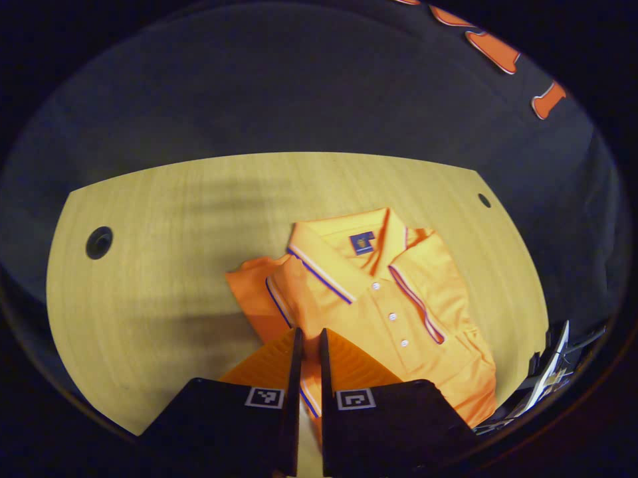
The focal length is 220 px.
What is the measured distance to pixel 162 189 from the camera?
0.262 meters

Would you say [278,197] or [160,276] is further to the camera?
[278,197]

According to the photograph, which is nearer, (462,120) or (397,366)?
(397,366)

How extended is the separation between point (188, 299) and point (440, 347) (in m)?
0.348

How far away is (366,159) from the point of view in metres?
0.405

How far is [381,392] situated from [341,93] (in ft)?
1.141

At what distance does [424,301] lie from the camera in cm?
26.3

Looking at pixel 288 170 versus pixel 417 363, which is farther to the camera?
pixel 288 170

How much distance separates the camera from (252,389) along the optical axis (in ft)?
0.200

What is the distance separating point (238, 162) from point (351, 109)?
208 mm

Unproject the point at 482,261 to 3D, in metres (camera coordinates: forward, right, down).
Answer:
(0.356, 0.351, 0.052)

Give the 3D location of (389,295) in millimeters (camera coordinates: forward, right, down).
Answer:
(259, 93, 84)

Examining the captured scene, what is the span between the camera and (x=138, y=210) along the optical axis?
235 millimetres

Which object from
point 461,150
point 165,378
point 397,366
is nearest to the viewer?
point 165,378

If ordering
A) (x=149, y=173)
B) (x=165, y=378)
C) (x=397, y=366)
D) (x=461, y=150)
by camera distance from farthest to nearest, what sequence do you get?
(x=461, y=150) → (x=149, y=173) → (x=397, y=366) → (x=165, y=378)

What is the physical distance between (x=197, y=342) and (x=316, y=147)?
0.379 metres

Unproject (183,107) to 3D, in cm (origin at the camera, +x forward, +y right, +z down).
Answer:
(18.0, -17.1, -19.6)

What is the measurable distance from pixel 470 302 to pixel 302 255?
12.36 inches

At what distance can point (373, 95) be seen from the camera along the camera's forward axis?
243mm

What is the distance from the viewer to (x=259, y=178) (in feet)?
1.032

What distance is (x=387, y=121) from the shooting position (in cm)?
30.6

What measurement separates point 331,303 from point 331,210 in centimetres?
15.7

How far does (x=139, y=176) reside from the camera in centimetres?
25.6
